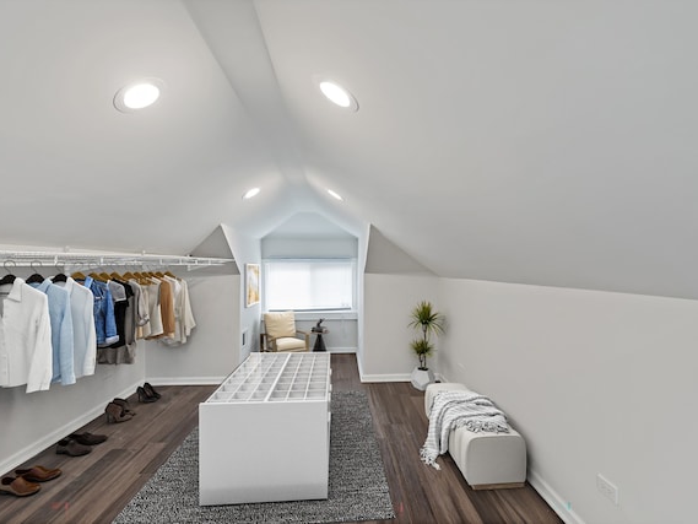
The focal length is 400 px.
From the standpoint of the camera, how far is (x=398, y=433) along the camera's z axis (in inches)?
149

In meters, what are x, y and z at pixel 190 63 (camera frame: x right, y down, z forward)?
(-0.80, -1.01, 2.00)

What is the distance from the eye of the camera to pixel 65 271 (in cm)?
338

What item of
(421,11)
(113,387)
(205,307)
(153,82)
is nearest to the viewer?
(421,11)

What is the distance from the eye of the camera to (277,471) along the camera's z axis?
267 cm

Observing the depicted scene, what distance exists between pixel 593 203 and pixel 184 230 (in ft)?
13.3

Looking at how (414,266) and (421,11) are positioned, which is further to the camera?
(414,266)

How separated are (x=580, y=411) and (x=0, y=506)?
3803 mm

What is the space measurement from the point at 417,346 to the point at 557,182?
411 centimetres

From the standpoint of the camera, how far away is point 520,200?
5.82 ft

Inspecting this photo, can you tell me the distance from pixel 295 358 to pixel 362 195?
5.61 ft

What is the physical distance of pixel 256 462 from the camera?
8.71 feet

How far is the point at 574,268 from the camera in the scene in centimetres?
213

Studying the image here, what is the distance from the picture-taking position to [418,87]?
1.48 metres

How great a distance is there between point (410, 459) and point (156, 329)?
298 centimetres

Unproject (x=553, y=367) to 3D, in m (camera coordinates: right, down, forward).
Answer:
(1.36, 0.70, 2.68)

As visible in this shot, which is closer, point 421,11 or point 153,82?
point 421,11

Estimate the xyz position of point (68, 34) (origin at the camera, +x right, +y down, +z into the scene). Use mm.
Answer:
(-1039, -839, 1447)

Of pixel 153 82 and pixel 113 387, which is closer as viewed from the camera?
pixel 153 82

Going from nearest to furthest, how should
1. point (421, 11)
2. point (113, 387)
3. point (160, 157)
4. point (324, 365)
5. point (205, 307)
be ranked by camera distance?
point (421, 11), point (160, 157), point (324, 365), point (113, 387), point (205, 307)

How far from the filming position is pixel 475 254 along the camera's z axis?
3151mm

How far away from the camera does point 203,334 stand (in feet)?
17.7

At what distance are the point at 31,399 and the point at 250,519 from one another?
2.25m
